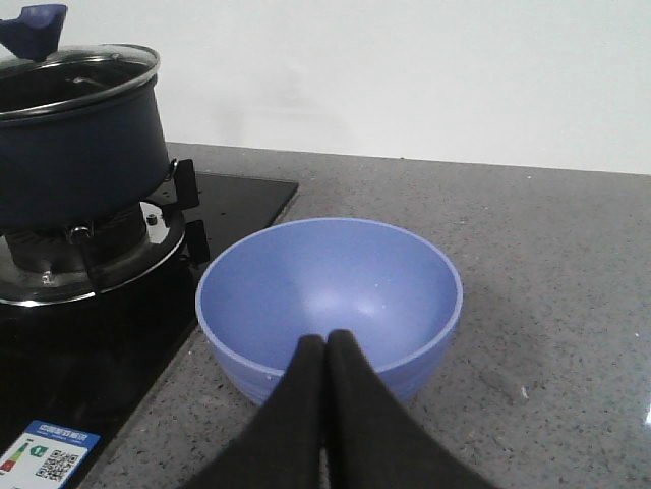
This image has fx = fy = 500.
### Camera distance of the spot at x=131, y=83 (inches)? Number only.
14.0

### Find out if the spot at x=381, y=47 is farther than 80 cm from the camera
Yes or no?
no

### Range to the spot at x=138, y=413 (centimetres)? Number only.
29.9

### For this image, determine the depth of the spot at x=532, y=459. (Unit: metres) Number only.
0.265

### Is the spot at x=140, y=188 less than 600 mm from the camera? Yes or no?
yes

